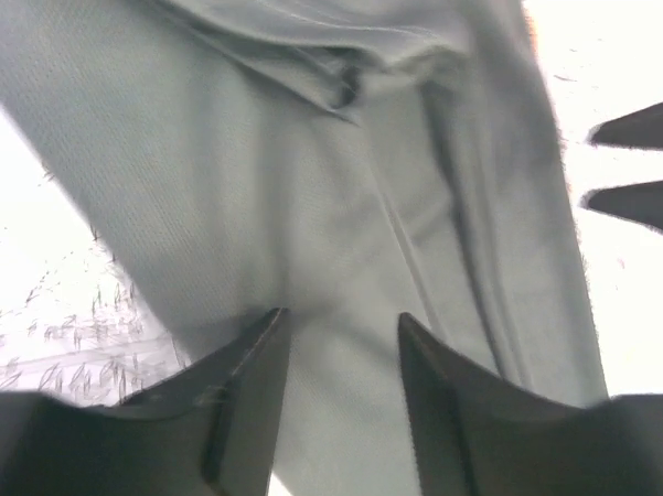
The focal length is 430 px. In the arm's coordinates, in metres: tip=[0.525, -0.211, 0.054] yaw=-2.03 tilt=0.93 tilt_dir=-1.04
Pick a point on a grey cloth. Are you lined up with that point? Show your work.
Grey cloth: at (339, 161)
Spot straight below the gripper: (291, 301)
Offset right in the image ≈ 0.020 m
Offset up in the image ≈ 0.057 m
Image right, in the arm's axes = (cos(yaw), sin(yaw)) = (cos(-2.03), sin(-2.03)) = (-0.443, -0.896)
Image up, in the arm's axes = (-sin(yaw), cos(yaw)) = (0.896, -0.443)
Move = offset right × image right + offset up × image up = 0.020 × (-0.443, -0.896) + 0.057 × (0.896, -0.443) = (0.042, -0.043) m
New position = tip + move = (0.525, -0.211) + (0.042, -0.043) = (0.567, -0.254) m
Distance to move = √(0.042² + (-0.043)²) = 0.060 m
Lined up (within 0.02 m)? 0.060 ≥ 0.02, so no
